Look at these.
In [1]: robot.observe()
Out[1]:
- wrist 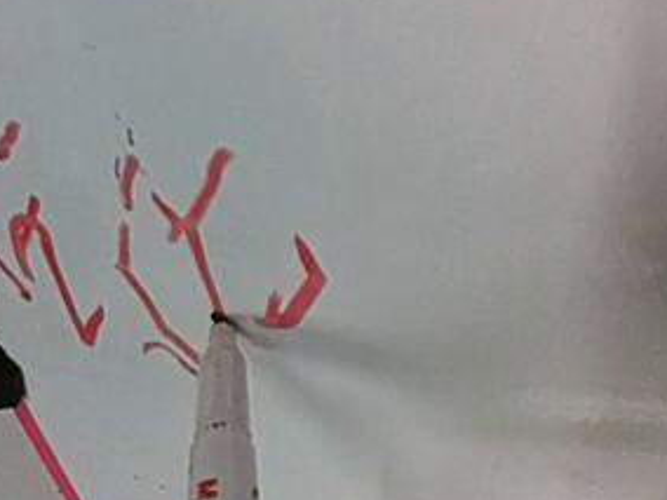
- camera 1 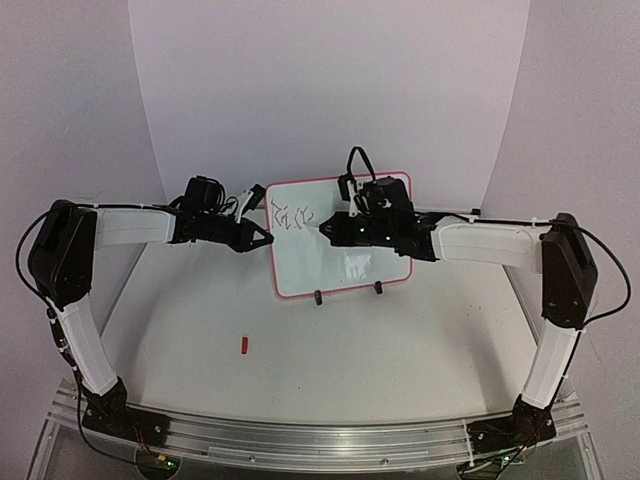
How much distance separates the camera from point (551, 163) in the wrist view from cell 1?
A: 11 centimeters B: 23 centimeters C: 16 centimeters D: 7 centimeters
A

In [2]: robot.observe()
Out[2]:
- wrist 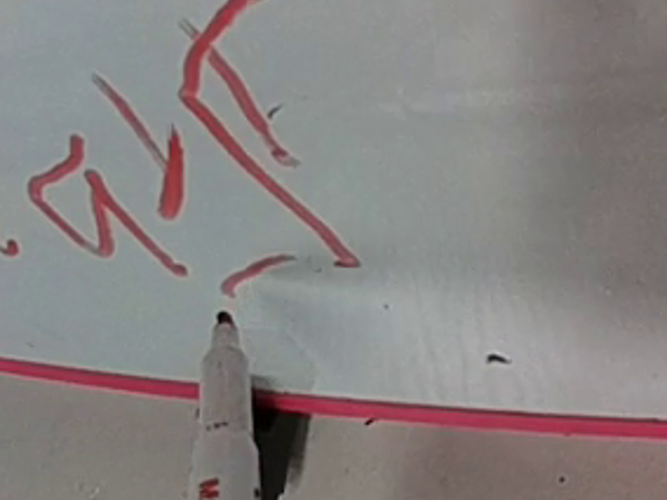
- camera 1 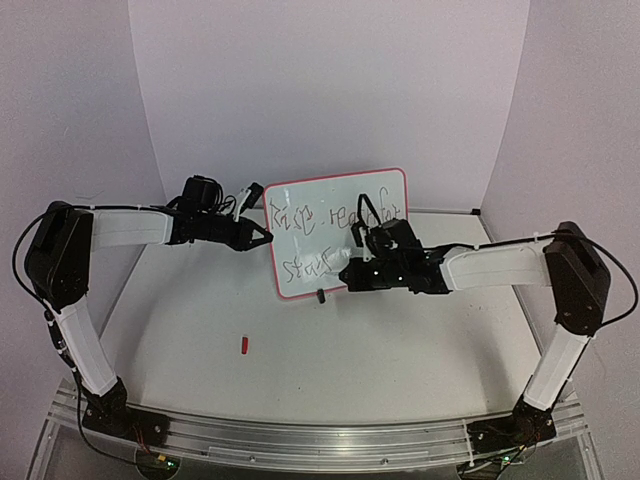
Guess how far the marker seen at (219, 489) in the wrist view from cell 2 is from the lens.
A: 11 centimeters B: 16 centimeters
A

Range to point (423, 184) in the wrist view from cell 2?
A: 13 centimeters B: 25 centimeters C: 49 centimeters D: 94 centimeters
A

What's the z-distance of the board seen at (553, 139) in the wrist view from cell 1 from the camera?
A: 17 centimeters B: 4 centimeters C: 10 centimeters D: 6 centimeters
C

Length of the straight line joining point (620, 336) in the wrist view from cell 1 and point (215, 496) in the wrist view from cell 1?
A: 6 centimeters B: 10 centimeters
A

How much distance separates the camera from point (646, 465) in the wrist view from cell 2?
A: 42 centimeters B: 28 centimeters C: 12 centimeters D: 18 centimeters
D

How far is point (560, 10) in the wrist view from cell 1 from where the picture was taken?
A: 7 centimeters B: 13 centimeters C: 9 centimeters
C

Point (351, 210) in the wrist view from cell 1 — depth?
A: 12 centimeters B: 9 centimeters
A

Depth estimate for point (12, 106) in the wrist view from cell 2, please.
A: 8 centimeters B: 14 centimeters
B

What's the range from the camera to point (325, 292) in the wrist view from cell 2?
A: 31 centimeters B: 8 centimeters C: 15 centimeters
C

